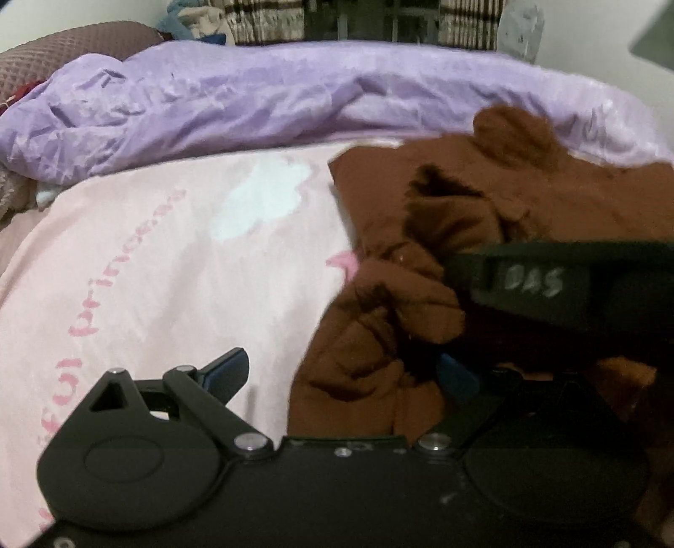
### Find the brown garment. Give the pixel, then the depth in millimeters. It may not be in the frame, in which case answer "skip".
581,202, 205 millimeters

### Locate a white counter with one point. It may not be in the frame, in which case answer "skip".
skip

